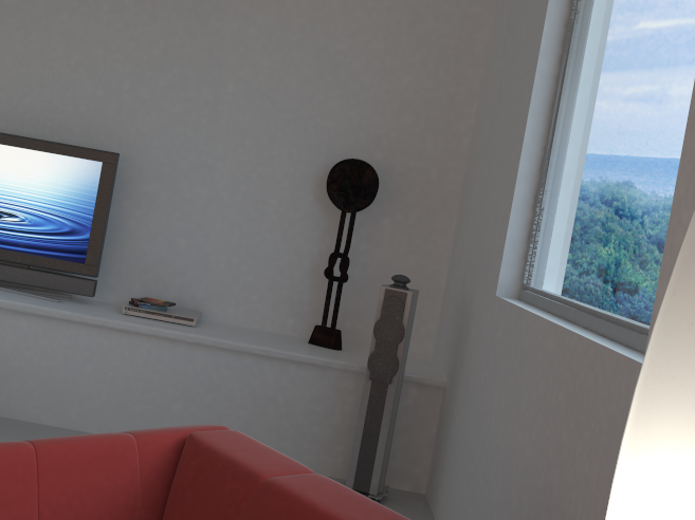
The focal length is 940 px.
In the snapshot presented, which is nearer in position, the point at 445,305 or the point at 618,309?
the point at 618,309

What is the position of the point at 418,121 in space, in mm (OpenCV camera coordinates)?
(434, -855, 5765)

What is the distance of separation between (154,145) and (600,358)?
3626 mm

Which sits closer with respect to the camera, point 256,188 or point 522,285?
point 522,285

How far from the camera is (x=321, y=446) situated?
206 inches

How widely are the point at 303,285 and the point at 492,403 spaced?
6.60 ft

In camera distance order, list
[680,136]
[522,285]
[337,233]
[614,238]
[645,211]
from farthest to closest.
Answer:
[337,233]
[522,285]
[614,238]
[645,211]
[680,136]

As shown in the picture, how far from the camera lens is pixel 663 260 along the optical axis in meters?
1.90

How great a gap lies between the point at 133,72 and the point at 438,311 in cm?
239

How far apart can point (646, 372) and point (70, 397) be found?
449 cm

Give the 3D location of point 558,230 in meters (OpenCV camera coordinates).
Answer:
(0.87, -0.12, 3.96)

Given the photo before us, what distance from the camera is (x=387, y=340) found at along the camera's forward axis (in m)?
4.87

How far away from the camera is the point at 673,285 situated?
1154 millimetres

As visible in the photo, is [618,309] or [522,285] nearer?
[618,309]

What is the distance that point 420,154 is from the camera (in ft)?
18.9

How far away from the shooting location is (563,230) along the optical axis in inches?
153

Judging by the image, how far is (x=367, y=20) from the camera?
5718 millimetres

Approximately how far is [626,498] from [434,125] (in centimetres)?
476

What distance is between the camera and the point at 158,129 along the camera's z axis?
570 cm

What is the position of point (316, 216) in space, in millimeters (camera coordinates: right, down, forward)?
(-190, -271, 5772)

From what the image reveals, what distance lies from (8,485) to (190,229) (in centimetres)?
345

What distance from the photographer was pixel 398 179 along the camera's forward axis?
19.0ft

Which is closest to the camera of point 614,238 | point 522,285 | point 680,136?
point 680,136
